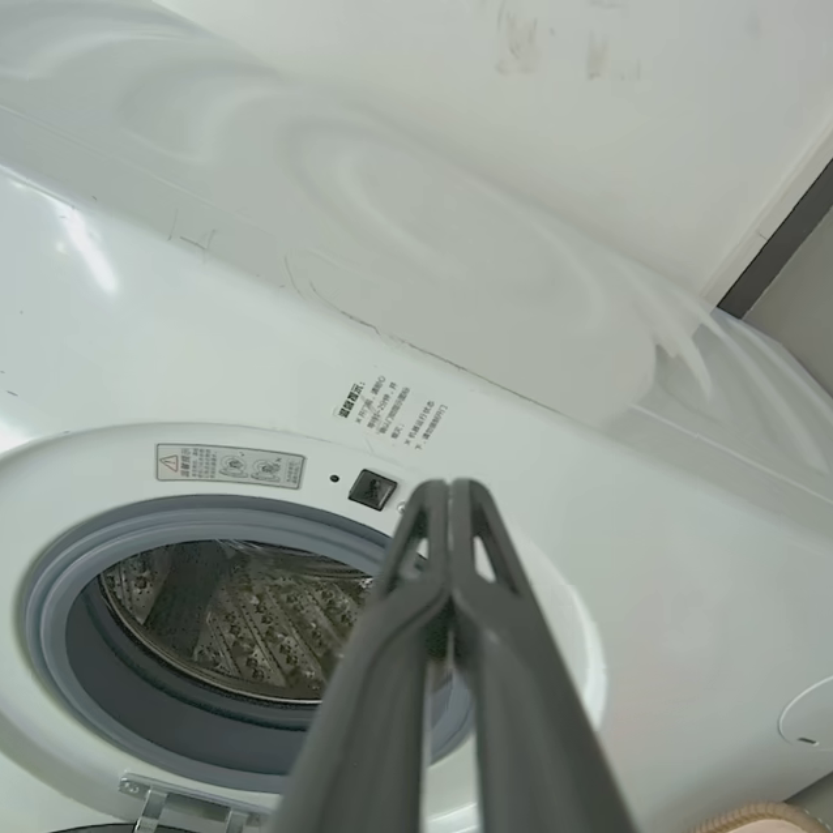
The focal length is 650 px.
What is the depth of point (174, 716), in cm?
57.6
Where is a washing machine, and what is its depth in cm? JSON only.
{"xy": [118, 311], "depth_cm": 29.1}
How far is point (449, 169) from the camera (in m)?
0.69
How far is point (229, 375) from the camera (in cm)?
30.9
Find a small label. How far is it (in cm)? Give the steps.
Pixel: (188, 461)
Edge pixels: (156, 461), (301, 470)
Size in pixels = √((301 − 156)² + (470 − 461)²) = 145 px
Physical size ≈ 8.3 cm
Depth = focal length × physical size ÷ size in pixels = 650 × 8.3 ÷ 145 = 37.2 cm
